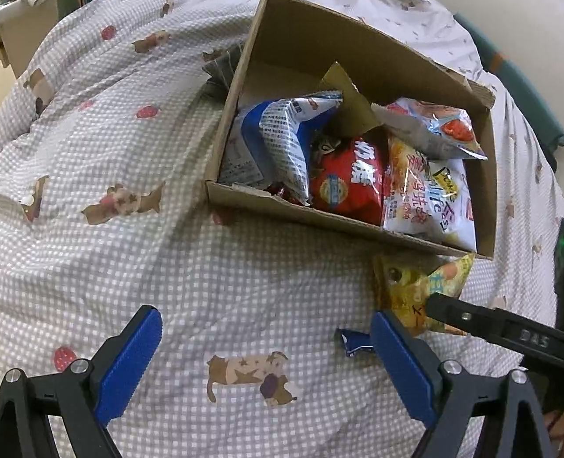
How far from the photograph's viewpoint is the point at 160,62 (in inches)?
11.08

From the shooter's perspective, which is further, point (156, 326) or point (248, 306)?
point (248, 306)

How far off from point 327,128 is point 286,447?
27.4cm

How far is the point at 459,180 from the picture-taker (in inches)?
8.41

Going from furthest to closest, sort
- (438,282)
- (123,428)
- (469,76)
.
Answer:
(469,76) → (438,282) → (123,428)

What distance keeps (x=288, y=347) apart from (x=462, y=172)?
231 mm

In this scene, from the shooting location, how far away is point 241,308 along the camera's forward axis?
19.9cm

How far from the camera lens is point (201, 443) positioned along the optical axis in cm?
14.5

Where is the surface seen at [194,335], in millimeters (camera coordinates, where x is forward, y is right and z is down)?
(178, -63, 77)

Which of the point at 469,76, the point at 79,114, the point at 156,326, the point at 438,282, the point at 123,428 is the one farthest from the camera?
the point at 469,76

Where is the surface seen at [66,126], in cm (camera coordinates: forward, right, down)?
(21.7, -24.0, -11.9)

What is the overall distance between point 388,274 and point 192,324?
16.5 cm

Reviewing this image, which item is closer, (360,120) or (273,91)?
(360,120)

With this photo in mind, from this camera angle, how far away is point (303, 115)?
195 millimetres

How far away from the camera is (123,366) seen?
6.9 cm

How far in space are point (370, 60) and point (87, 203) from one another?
1.009 feet

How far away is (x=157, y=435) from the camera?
0.14 meters

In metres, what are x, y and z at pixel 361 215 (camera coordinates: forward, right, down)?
(0.219, 0.066, -0.011)

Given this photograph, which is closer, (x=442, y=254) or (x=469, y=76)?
(x=442, y=254)

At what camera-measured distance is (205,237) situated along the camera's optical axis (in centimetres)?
21.5

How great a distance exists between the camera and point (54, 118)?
0.725 feet

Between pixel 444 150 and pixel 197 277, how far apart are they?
24.4cm

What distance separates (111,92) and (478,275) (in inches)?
20.55
